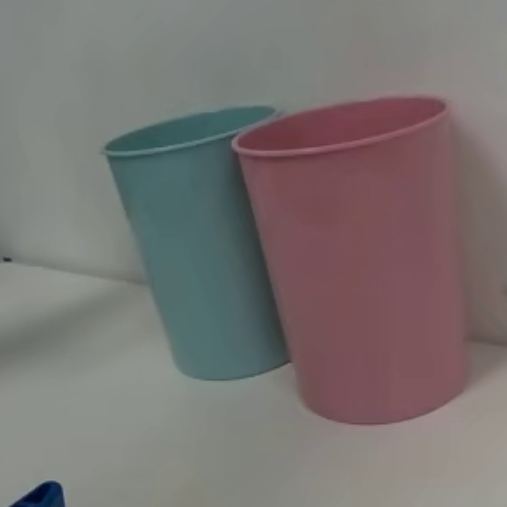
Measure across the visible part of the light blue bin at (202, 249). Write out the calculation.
Physical size: about 26.3 cm
Opposite edges: (189, 115), (201, 380)
Size in the image = sqrt((201 - 189)^2 + (380 - 115)^2) = 265 px
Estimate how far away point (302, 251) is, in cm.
49.2
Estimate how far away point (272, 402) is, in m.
0.606
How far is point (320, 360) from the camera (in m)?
0.538
